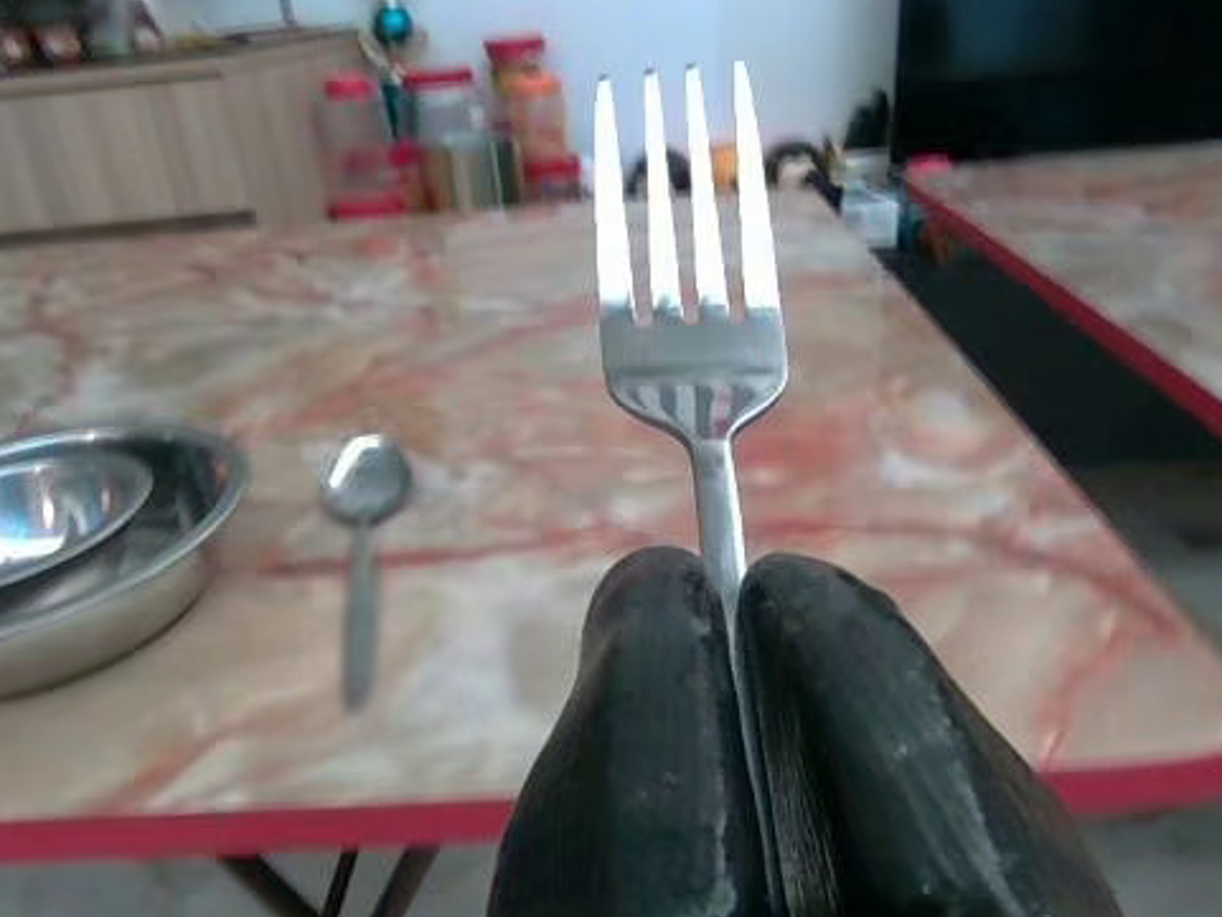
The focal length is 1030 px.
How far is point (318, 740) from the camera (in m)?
0.307
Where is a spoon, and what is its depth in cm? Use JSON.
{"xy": [364, 478], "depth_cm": 44.6}
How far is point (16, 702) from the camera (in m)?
0.326
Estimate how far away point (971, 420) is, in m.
0.474
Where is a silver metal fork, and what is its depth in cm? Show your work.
Pixel: (699, 377)
Endpoints: (602, 354), (783, 333)
Apparent span = √((783 − 602)² + (354 − 333)²) = 182 px
Real span ≈ 2.3 cm
Depth = focal length × real span ÷ apparent span = 1030 × 2.3 ÷ 182 = 13.0 cm
